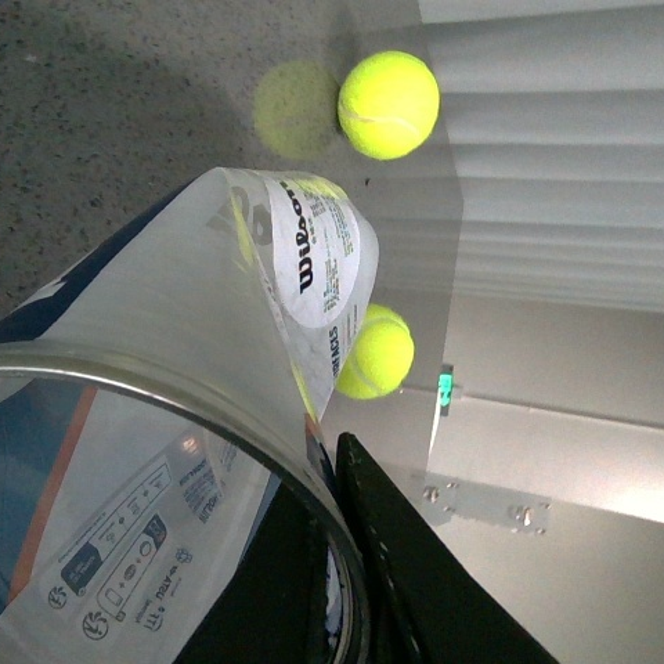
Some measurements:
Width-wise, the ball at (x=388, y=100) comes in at 6.4 cm.
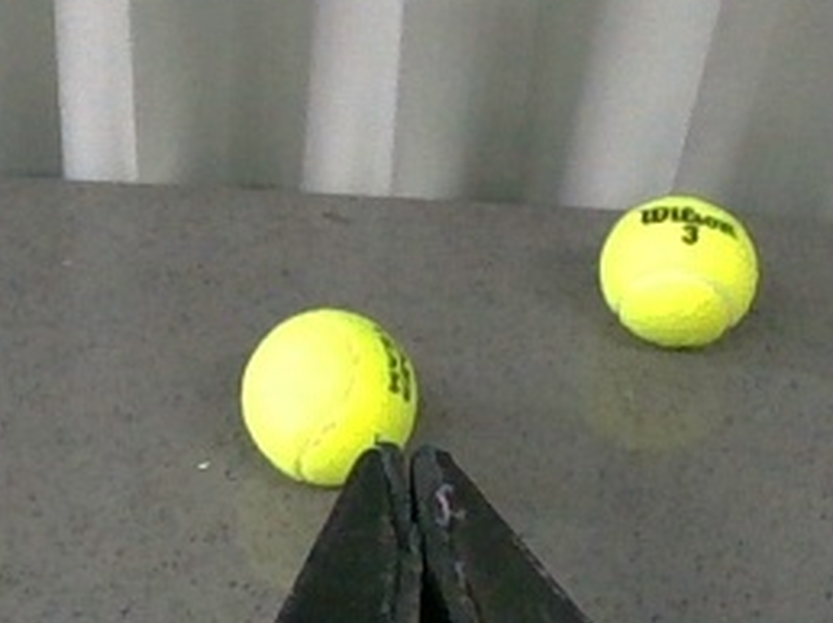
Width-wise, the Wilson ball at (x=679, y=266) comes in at 6.7 cm.
